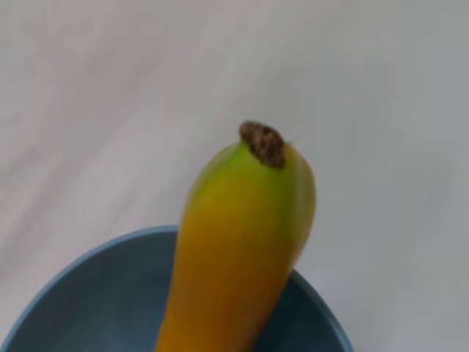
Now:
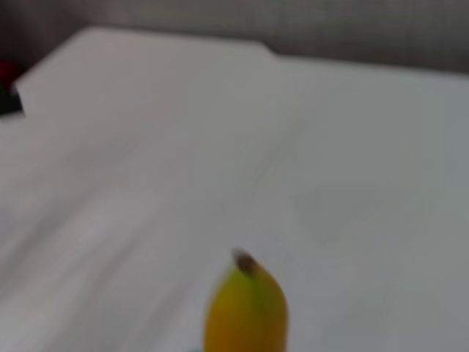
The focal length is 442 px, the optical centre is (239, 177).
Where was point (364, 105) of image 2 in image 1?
[340, 11]
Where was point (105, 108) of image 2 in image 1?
[39, 35]
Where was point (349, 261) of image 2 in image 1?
[331, 205]
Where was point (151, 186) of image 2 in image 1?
[106, 132]
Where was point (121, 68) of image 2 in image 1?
out of view
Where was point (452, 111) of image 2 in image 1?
[440, 13]
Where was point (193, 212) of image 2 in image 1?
[157, 160]
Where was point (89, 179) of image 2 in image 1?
[34, 127]
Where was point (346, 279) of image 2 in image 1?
[329, 226]
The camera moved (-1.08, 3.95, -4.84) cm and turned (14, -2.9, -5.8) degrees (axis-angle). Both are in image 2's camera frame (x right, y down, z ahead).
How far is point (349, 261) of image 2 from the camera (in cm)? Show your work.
Match in image 1: (331, 205)
Lens distortion: small
Without the rotation = (331, 205) rotated by (-14, 2.9, 5.8) degrees = (351, 329)
Shift in y = 329 - 261 = 68 px
Pixels from centre = 329 - 177 = 152 px
Depth = (focal length × move down - pixels from centre × move ahead) / shift = (442 × 3.95 - 152 × (-4.84)) / 68 = (1745.9 - (-735.68)) / 68 = 2481.58 / 68 = 36.5 cm
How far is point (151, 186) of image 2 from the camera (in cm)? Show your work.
Match in image 1: (106, 132)
Lens distortion: small
Without the rotation = (106, 132) rotated by (-14, 2.9, 5.8) degrees = (130, 228)
Shift in y = 228 - 186 = 42 px
Pixels from centre = 228 - 177 = 51 px
Depth = (focal length × move down - pixels from centre × move ahead) / shift = (442 × 3.95 - 51 × (-4.84)) / 42 = (1745.9 - (-246.84)) / 42 = 1992.74 / 42 = 47.4 cm
